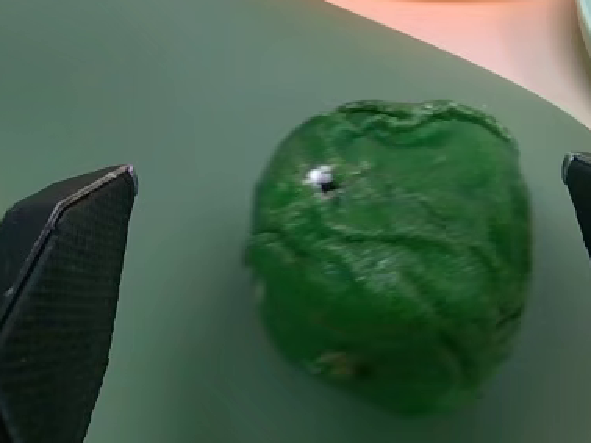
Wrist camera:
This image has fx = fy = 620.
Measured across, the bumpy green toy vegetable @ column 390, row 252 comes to 0.051 m.
